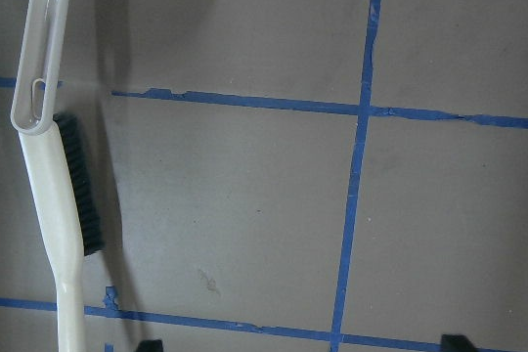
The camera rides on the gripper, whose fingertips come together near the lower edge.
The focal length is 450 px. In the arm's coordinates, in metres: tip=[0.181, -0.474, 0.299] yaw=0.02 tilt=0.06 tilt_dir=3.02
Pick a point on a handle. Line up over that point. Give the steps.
Handle: at (44, 28)
Going straight down, the gripper lands at: (296, 211)
Offset right in the picture: about -0.208 m
Offset up in the picture: about 0.170 m
Picture right, in the arm's axes = (cos(yaw), sin(yaw)) = (cos(0.02), sin(0.02)) = (1.000, 0.020)
Picture up, in the arm's axes = (-sin(yaw), cos(yaw)) = (-0.020, 1.000)
Move = offset right * picture right + offset up * picture up = -0.208 * (1.000, 0.020) + 0.170 * (-0.020, 1.000) = (-0.211, 0.166) m
Target = tip + move = (0.181, -0.474) + (-0.211, 0.166) = (-0.030, -0.308) m
Distance to move = sqrt((-0.211)^2 + 0.166^2) = 0.268 m
Lined up before the move (within 0.02 m)? 0.268 >= 0.02, so no
